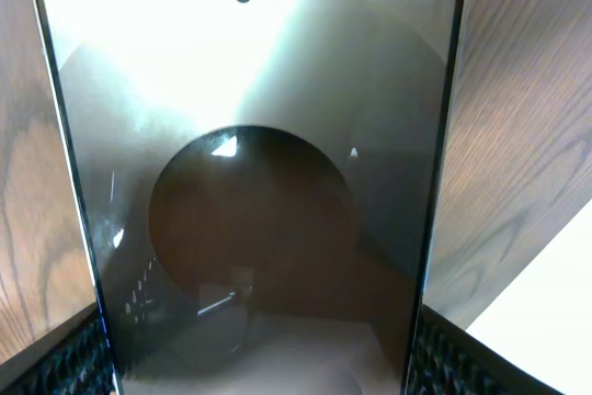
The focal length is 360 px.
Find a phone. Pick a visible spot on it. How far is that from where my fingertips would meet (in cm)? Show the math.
Where the fingertips would meet: pixel (263, 324), depth ≈ 9.5 cm
Phone: pixel (253, 110), depth ≈ 7.2 cm
Forward = object depth - fingertip depth = 7.2 - 9.5 = -2.3 cm
Right of the fingertips ≈ -0.2 cm
Down from the fingertips ≈ -5.1 cm
Distance = sqrt(forward^2 + right^2 + down^2) = sqrt((-2.3)^2 + (-0.2)^2 + (-5.1)^2) = 5.6 cm
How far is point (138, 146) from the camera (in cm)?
7.4
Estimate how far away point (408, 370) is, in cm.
9.1
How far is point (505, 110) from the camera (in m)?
0.291
